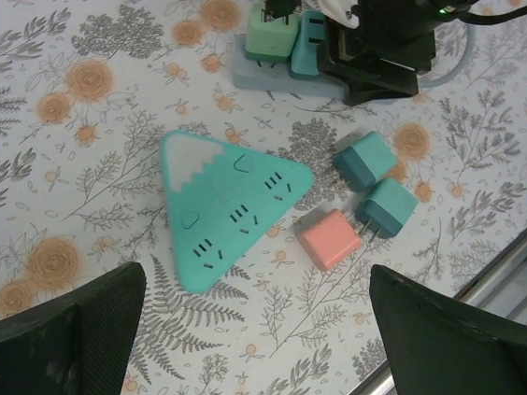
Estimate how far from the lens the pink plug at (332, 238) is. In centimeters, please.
I'd say 32.7 cm.
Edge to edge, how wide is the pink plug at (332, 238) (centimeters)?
roughly 4.7 cm
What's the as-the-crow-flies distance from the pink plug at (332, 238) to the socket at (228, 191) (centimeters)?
Best guess: 10.1 cm.
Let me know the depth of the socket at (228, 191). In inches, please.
It's roughly 12.1 in from the lens.
